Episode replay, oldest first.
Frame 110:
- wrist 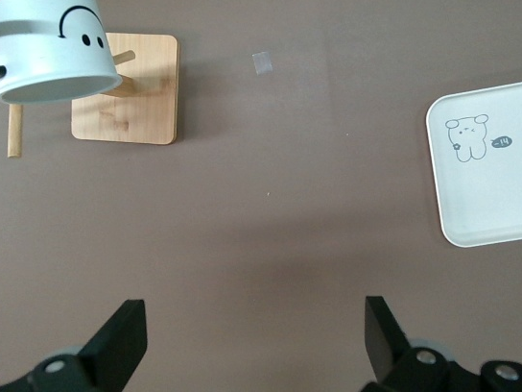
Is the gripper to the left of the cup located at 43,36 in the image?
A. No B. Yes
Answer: A
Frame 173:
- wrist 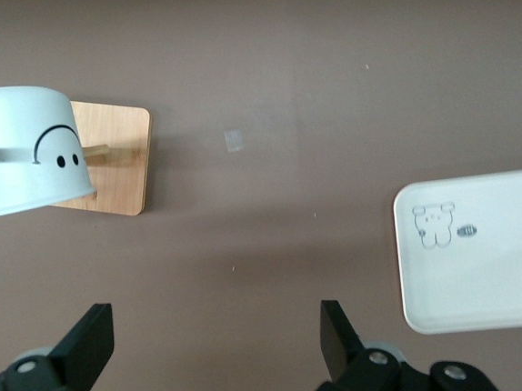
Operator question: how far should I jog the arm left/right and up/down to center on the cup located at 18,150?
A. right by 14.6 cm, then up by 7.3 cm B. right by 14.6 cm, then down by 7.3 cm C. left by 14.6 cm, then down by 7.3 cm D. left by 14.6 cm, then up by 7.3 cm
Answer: D
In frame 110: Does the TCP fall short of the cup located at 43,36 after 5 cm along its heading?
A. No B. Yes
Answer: B
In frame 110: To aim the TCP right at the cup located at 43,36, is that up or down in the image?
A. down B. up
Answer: B
